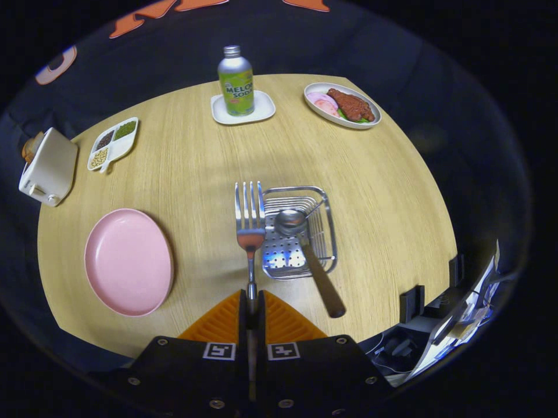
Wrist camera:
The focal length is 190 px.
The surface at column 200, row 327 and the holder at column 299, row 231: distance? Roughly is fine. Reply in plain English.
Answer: Best guess: 216 millimetres.
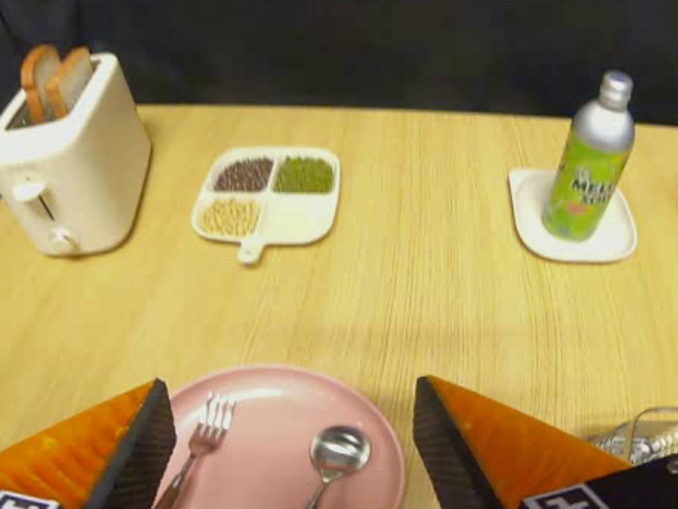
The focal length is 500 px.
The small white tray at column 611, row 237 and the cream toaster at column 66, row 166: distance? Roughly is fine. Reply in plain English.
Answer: Best guess: 553 millimetres.
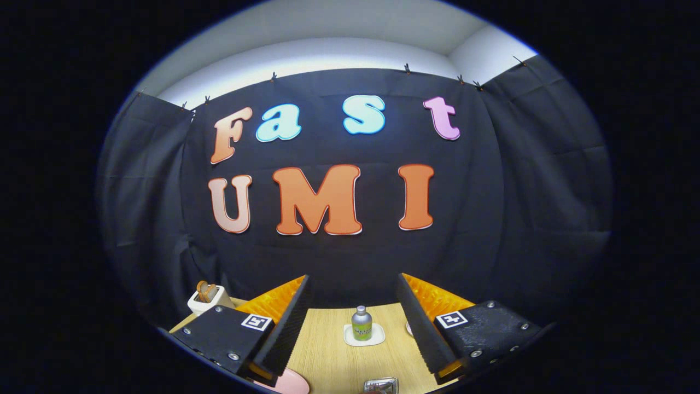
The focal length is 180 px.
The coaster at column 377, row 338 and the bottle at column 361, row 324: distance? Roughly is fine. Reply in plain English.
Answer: Best guess: 137 millimetres.
